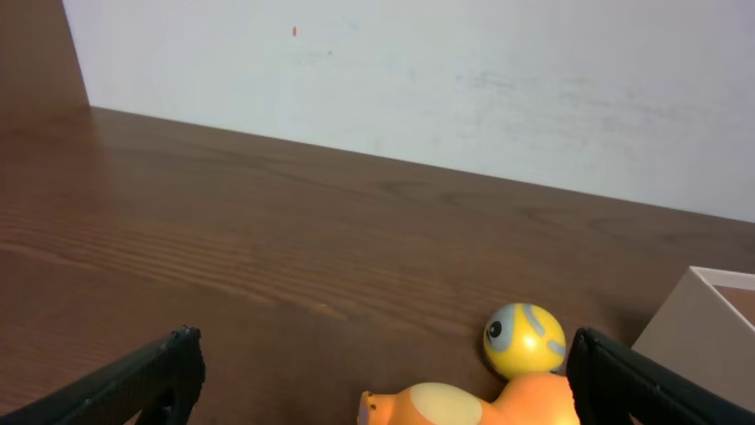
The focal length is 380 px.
**Question:** Without touching the camera, which way should the yellow ball be moved sideways so that it's centred horizontally in the frame?
**Answer:** left

**Question:** In the photo, does the orange toy sit to the right or to the left of the fingertips?
**Answer:** right

**Question:** Is 8 centimeters of forward travel enough to carry the fingertips beyond the point where they line up with the yellow ball? (Y/N)
**Answer:** N

